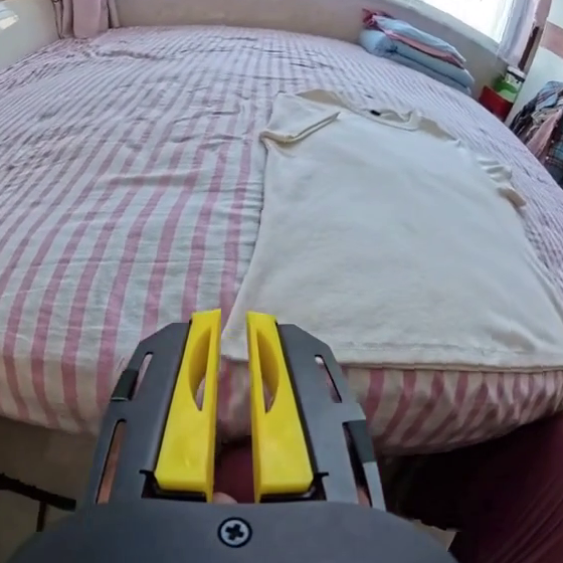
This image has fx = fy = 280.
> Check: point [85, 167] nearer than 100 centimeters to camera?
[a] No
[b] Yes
[b] Yes
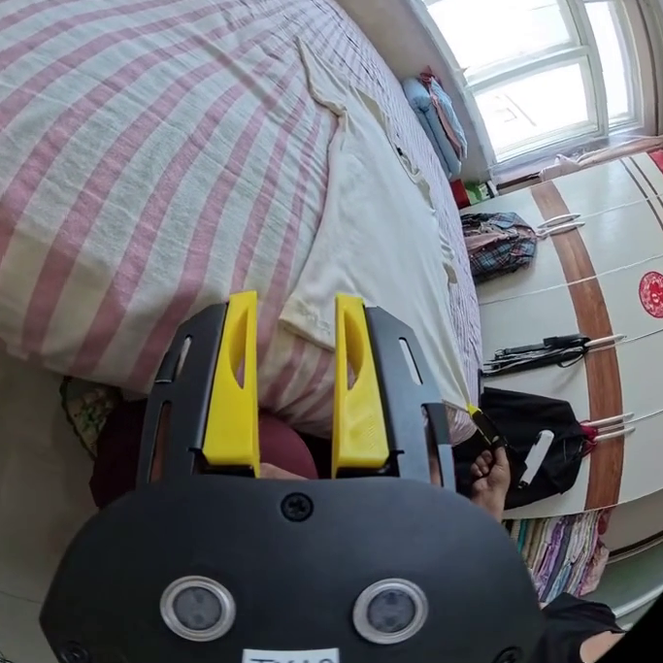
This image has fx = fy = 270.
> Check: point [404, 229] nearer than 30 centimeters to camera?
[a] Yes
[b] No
[b] No
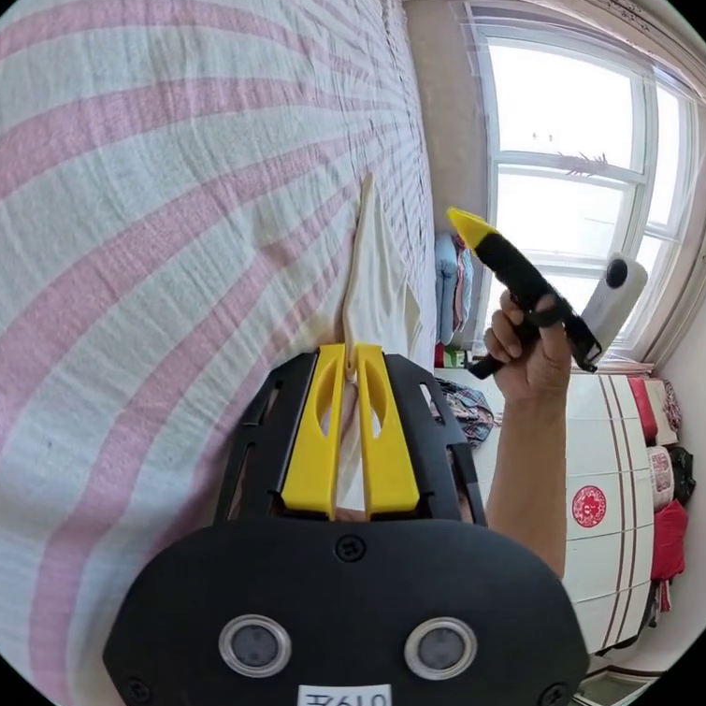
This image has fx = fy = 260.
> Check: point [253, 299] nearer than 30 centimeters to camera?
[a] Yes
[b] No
[a] Yes
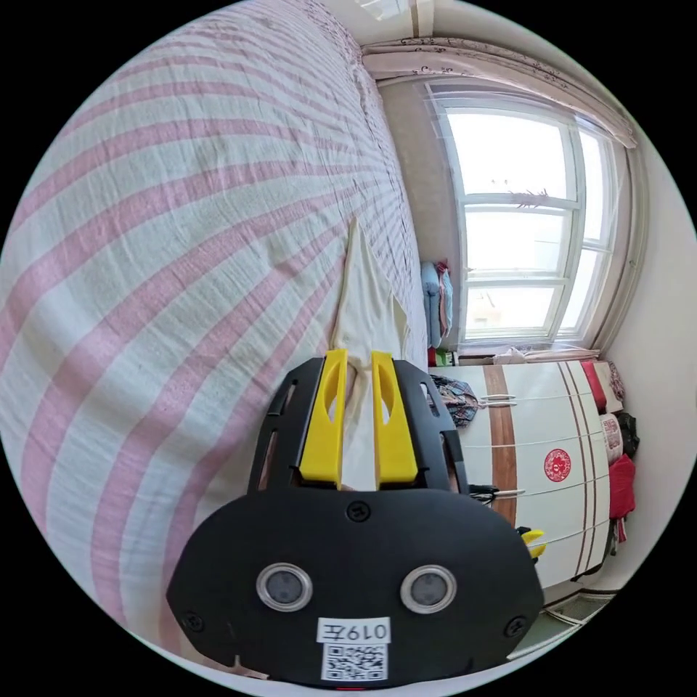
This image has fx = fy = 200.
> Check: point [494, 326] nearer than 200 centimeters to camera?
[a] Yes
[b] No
[b] No
